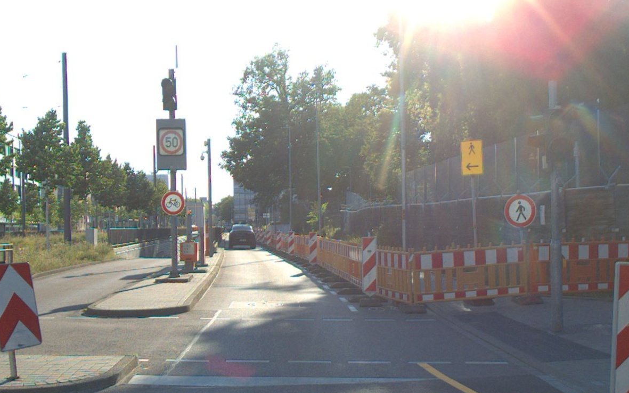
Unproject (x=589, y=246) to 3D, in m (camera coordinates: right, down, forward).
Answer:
(5.15, 0.89, 16.15)

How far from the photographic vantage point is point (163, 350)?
1066 cm

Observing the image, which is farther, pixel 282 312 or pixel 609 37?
pixel 609 37

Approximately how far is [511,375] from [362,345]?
2578 mm

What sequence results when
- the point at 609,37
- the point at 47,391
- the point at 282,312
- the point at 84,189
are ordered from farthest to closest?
the point at 84,189 → the point at 609,37 → the point at 282,312 → the point at 47,391

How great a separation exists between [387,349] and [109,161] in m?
37.7

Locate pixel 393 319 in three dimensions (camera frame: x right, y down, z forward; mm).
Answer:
(1324, 1980, 14458)

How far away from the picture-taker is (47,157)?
1413 inches

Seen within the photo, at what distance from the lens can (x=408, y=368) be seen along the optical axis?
9545mm

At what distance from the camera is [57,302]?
56.9 feet

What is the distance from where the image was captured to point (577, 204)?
1823 cm

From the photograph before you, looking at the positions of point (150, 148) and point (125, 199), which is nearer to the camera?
point (150, 148)

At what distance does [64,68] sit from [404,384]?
3759 cm

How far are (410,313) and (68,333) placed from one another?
6.21 meters

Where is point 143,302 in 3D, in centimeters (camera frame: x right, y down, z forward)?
(-319, 189, 1591)

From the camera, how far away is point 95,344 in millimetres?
11204

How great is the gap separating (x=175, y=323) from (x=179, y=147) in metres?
8.66

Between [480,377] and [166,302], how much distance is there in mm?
8246

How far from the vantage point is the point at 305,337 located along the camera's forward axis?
1218 cm

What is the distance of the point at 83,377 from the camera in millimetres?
8097

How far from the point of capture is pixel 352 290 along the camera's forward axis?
19.9 m

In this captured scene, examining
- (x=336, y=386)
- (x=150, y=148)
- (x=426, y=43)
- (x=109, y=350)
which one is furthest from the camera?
(x=426, y=43)

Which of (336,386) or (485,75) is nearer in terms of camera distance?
(336,386)
